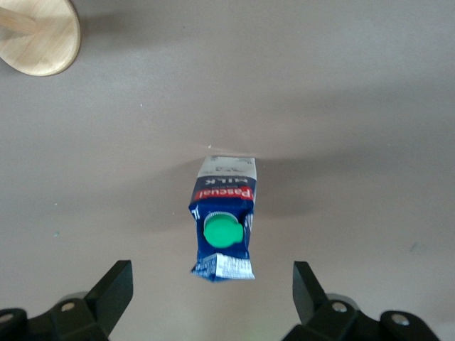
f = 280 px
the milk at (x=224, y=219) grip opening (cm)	5.6
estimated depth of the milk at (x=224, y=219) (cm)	25.1
